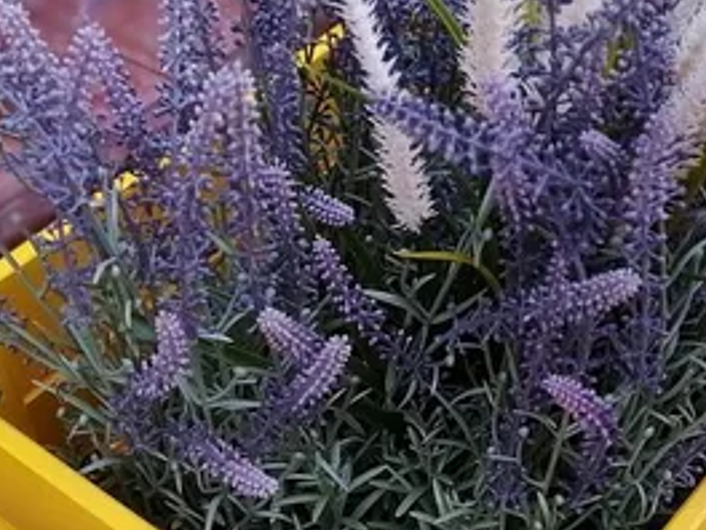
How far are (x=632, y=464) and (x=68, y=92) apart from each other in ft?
1.24

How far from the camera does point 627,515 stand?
2.60 feet

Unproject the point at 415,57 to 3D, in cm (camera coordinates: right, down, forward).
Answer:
(4, -13, 82)

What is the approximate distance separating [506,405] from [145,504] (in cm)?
24

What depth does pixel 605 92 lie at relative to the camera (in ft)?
2.21

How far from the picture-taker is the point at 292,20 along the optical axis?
765mm

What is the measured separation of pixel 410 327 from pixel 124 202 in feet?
0.64

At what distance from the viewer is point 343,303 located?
73 cm

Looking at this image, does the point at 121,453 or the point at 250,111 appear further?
the point at 121,453

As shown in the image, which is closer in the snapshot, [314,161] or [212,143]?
[212,143]

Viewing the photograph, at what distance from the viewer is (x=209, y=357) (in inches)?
31.2

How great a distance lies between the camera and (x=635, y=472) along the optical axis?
78 cm

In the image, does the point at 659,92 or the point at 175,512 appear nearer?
the point at 659,92

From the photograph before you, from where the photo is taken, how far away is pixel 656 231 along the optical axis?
730 mm

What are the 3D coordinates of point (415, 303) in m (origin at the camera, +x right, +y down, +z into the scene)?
(0.04, 0.02, 0.80)

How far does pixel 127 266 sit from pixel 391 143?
179mm

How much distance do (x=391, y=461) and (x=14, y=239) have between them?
799 mm

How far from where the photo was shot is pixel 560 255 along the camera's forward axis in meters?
0.66

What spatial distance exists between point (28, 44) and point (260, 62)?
0.50 feet

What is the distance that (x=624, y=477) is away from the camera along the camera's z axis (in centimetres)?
77

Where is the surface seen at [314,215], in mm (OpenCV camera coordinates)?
(-21, -27, 734)
